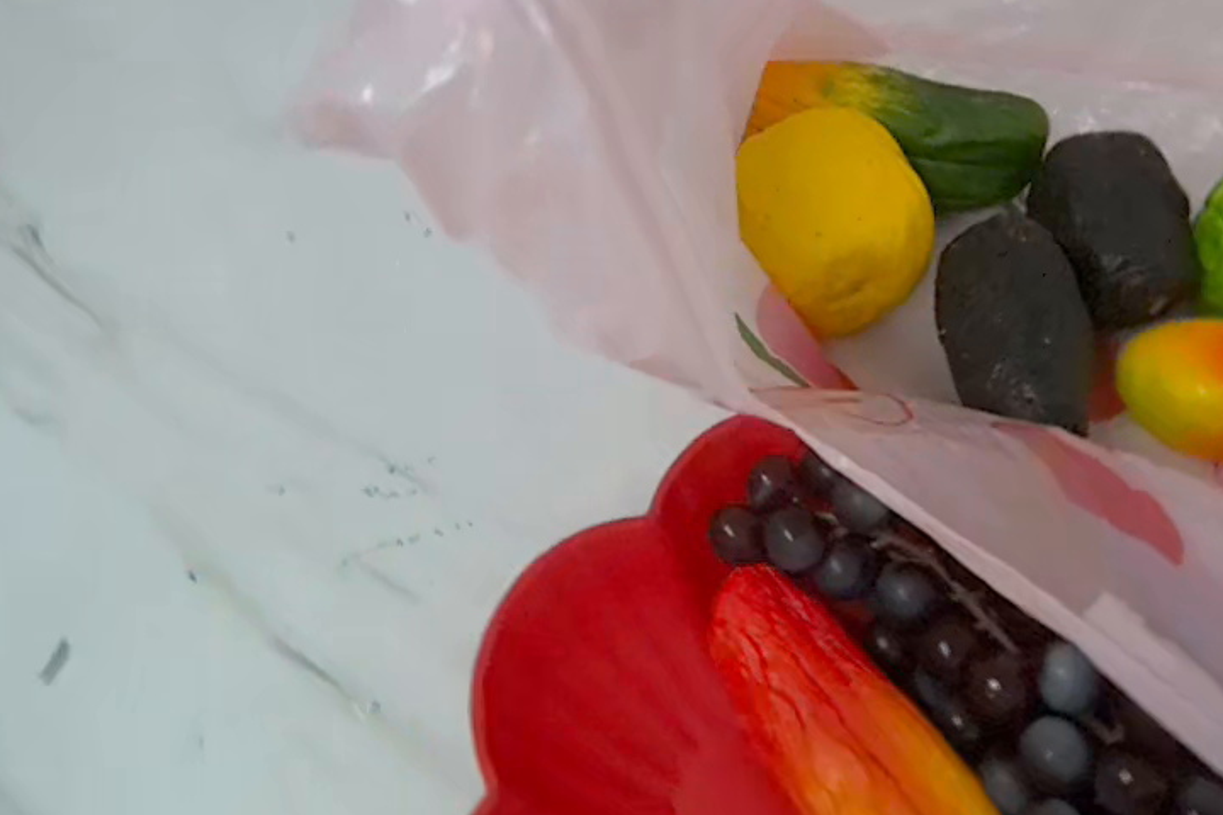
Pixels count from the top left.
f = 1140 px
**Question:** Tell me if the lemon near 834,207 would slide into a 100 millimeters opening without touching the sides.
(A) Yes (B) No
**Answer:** (A)

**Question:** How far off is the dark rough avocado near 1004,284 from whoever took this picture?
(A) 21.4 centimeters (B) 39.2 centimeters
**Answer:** (B)

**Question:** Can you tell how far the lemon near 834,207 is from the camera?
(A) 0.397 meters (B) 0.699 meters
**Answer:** (A)

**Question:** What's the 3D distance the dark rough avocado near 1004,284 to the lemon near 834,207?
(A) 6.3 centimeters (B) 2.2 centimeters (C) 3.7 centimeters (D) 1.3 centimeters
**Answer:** (A)

